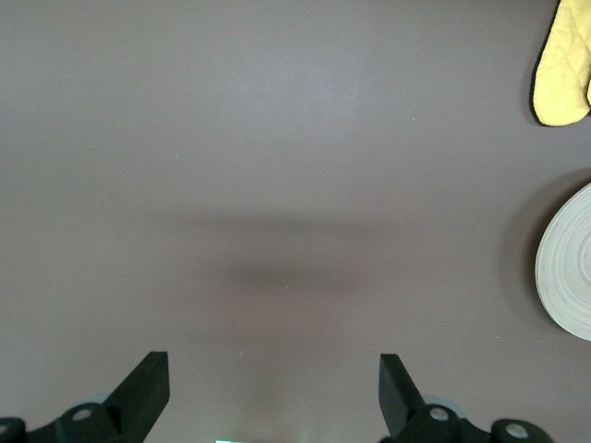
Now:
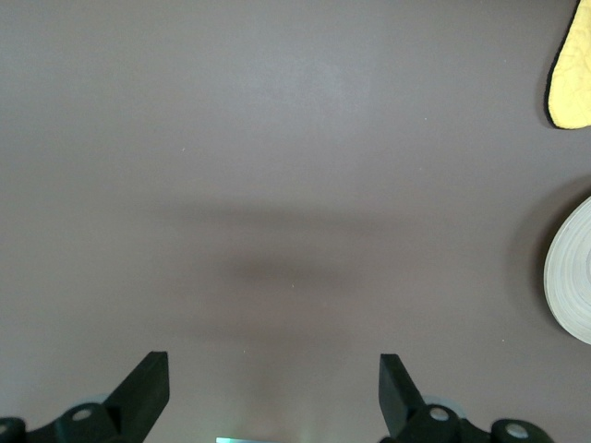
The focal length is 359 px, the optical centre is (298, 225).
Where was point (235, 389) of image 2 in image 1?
[233, 391]
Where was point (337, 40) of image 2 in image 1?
[324, 44]
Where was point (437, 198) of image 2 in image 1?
[427, 197]
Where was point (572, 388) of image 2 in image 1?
[569, 383]
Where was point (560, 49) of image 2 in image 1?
[543, 48]
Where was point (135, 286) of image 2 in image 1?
[132, 290]
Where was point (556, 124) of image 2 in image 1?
[542, 121]
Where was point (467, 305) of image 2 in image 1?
[461, 302]
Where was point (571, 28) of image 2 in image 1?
[552, 27]
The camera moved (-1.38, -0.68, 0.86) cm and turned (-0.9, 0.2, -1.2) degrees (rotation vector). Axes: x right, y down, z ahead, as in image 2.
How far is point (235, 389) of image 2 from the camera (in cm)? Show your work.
Match in image 1: (233, 391)
Lens distortion: small
With the camera's turn undone = (233, 391) rotated by (0.9, -0.2, 1.2) degrees = (229, 383)
Parallax in x = 229 - 235 = -6 px, too small to triangulate
Depth ≈ 65.1 cm
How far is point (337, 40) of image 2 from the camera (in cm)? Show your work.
Match in image 1: (324, 44)
Lens distortion: small
With the camera's turn undone = (324, 44) rotated by (0.9, -0.2, 1.2) degrees = (327, 37)
Parallax in x = 327 - 337 = -10 px
Pixels from centre = 327 - 298 = 29 px
Depth = (focal length × move right - pixels from centre × move ahead) / parallax = (359 × (-1.38) - 29 × 0.86) / (-10) = (-495.42 - 24.94) / (-10) = -520.36 / (-10) = 52.0 cm
